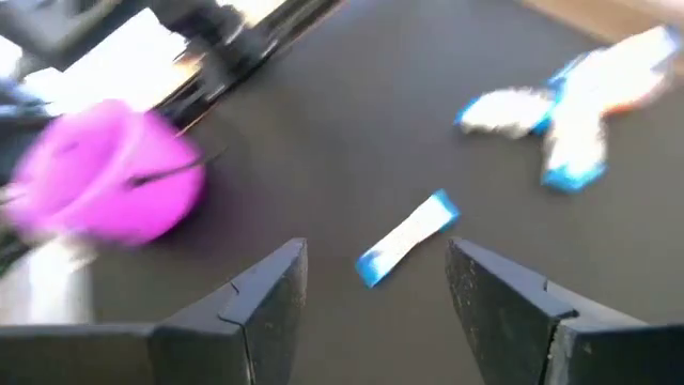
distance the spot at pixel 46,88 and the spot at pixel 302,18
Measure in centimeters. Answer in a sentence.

The vector from the spot at pixel 46,88 to the spot at pixel 302,18 has a length of 67.4 cm.

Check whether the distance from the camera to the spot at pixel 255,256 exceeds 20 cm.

yes

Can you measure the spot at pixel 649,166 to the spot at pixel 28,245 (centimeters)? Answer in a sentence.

The segment joining the spot at pixel 649,166 and the spot at pixel 28,245 has a length of 87.4 cm.

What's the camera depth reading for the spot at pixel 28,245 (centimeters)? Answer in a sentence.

The camera's distance to the spot at pixel 28,245 comes out to 59.4 cm.

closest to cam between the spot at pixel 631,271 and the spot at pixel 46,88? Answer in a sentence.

Checking the spot at pixel 631,271 against the spot at pixel 46,88, the one with less depth is the spot at pixel 631,271.

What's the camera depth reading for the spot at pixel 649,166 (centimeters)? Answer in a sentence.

From the viewpoint of this photo, the spot at pixel 649,166 is 29.0 cm away.

